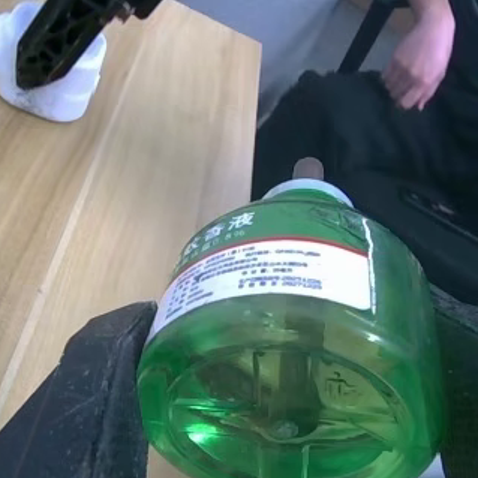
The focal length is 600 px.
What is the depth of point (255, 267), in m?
0.08
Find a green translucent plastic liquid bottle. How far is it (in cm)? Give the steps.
Location: (289, 376)
Endpoints: (141, 363), (433, 330)
Size in pixels = √((433 − 141)² + (363 − 330)²) = 294 px
Actual size ≈ 4.0 cm
Depth = focal length × actual size ÷ size in pixels = 600 × 4.0 ÷ 294 = 8.2 cm
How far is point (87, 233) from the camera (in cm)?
31.0
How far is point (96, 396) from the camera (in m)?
0.07
